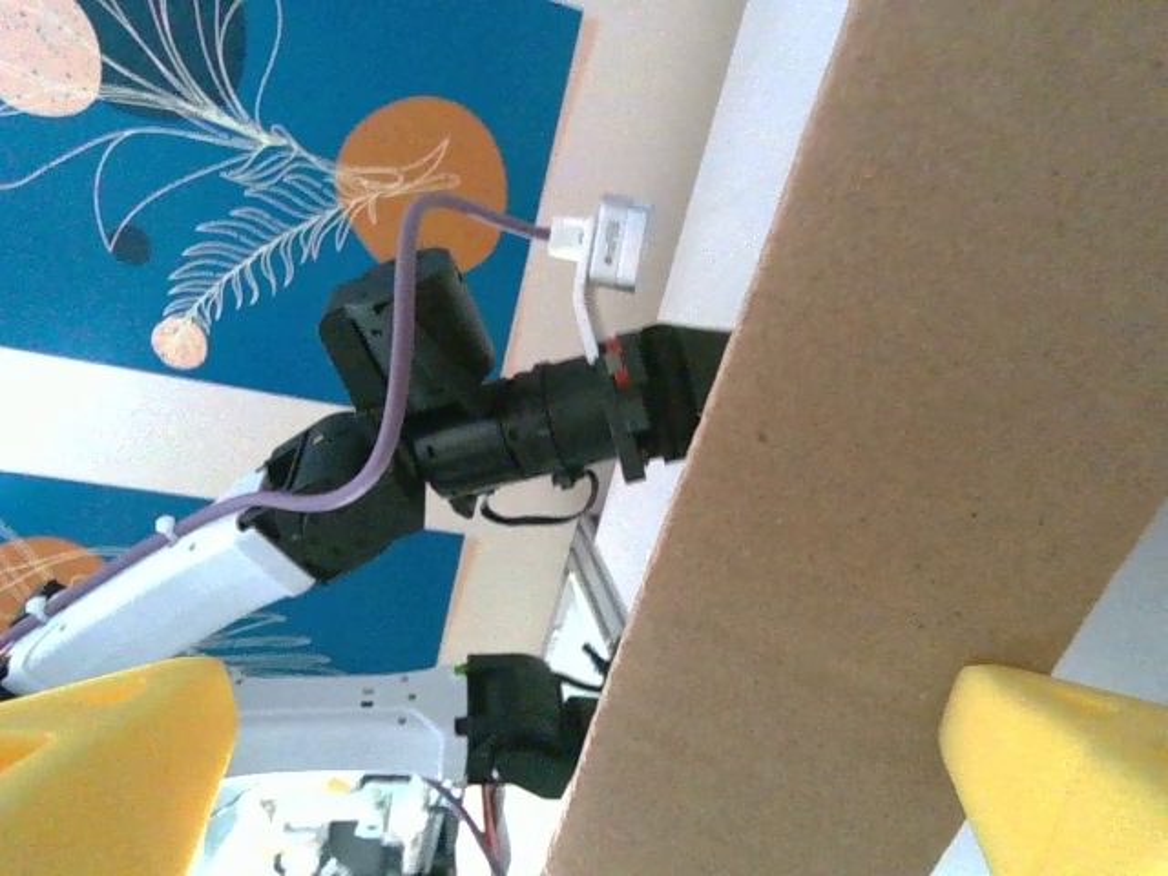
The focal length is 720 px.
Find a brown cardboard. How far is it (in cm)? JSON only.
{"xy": [926, 475], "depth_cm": 8.7}
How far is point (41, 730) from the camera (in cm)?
7.1
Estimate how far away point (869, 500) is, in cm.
8.8
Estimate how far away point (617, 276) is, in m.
0.333
